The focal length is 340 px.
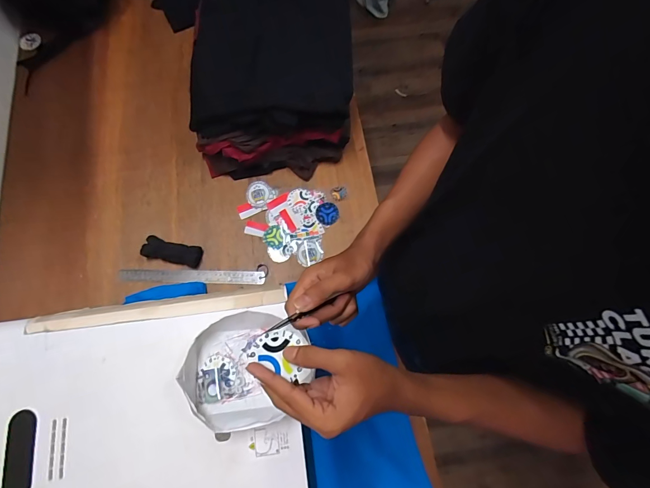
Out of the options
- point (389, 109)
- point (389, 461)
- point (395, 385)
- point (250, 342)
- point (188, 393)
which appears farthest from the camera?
point (389, 109)

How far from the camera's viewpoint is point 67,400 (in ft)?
1.737

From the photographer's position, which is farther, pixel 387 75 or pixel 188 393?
pixel 387 75

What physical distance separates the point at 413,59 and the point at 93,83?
164.1 centimetres

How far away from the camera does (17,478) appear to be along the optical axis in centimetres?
50.1

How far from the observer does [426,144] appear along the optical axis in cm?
46.3

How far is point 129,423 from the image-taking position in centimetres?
53.1

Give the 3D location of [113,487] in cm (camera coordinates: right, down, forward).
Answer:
(-31.7, 36.4, 50.7)

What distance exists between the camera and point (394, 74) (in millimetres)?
1899

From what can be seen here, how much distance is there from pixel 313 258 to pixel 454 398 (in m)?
0.469

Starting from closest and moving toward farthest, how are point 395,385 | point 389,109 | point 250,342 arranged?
point 395,385
point 250,342
point 389,109

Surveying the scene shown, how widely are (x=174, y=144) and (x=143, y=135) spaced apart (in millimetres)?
78

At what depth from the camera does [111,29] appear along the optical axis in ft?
3.066

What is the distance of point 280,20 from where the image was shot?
1.029 meters

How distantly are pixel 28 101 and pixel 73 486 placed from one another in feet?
2.990

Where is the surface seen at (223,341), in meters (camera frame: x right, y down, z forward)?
(-0.166, 0.159, 0.555)

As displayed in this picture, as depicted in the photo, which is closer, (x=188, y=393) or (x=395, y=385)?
(x=395, y=385)

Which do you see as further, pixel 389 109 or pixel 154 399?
pixel 389 109

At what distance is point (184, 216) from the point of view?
2.576 ft

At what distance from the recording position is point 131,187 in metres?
0.806

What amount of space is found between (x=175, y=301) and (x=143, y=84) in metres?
0.651

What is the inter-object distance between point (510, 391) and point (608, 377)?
5.00 inches

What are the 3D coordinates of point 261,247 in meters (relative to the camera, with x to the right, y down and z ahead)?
(-0.147, 0.008, 0.780)
